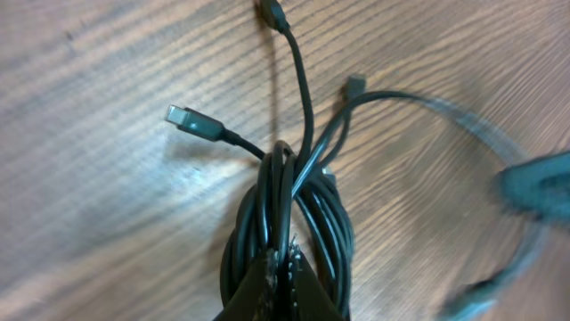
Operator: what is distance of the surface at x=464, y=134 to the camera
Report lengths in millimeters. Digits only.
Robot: 266
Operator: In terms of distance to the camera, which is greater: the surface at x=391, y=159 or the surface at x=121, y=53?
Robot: surface at x=391, y=159
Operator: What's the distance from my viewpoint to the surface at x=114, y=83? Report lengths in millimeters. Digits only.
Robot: 170
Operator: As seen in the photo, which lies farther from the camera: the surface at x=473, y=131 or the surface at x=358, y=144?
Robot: surface at x=473, y=131
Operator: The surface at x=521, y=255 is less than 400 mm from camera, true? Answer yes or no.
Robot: Yes
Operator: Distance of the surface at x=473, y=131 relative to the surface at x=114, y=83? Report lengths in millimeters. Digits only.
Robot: 296
